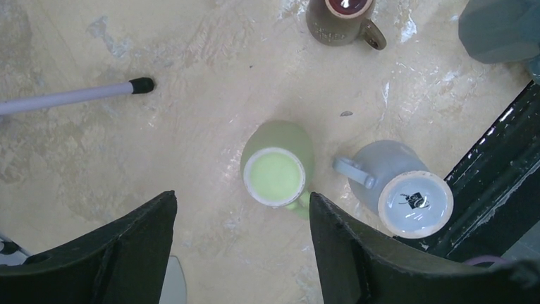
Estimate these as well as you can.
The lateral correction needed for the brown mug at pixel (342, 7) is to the right.
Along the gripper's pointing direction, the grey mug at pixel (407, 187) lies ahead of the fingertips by 0.08 meters.
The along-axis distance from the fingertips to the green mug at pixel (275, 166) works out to 0.09 meters.
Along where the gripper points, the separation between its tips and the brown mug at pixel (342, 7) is 0.18 meters.
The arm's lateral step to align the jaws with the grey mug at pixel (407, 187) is 0.14 meters to the right.
